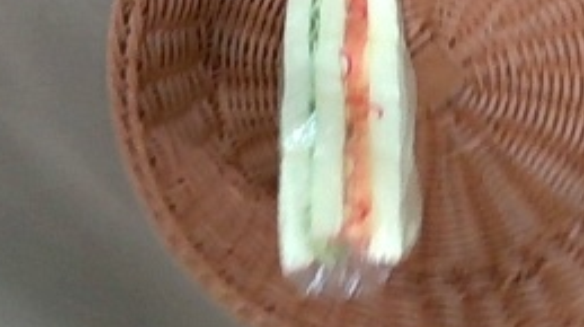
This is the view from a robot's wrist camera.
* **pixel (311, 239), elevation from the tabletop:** 12 centimeters
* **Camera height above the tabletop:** 43 centimeters
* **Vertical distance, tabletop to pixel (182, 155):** 3 centimeters
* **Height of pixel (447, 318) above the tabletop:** 3 centimeters
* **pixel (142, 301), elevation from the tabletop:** 0 centimeters
